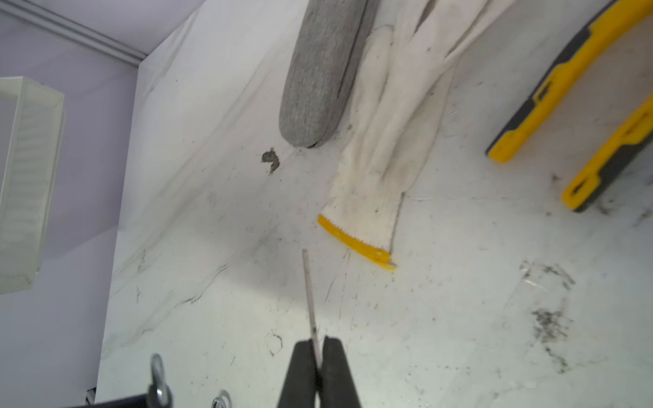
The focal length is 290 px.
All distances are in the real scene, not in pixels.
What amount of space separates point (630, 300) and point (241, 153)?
0.331 meters

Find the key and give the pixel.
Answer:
[310,296]

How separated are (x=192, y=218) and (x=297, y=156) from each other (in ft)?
0.709

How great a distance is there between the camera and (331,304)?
24.3cm

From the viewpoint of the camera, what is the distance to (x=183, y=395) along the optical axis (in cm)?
37.8

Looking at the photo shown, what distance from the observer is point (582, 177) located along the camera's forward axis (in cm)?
14.0

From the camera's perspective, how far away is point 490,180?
0.579 feet

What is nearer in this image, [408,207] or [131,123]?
[408,207]

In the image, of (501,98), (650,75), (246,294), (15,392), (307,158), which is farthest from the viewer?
(15,392)

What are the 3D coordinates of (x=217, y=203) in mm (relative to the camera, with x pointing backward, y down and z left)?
(-371, -2, 140)

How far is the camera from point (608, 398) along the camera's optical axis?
0.141 m

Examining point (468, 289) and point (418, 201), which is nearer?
point (468, 289)

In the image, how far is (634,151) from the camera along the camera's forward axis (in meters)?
0.130

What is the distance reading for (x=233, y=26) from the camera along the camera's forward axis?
1.286 feet

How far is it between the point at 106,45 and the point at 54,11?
0.097 m

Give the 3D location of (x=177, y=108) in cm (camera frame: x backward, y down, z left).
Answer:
(-49.0, -15.6, 25.9)

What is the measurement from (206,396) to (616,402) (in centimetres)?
36.0

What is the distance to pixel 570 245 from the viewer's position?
5.99 inches
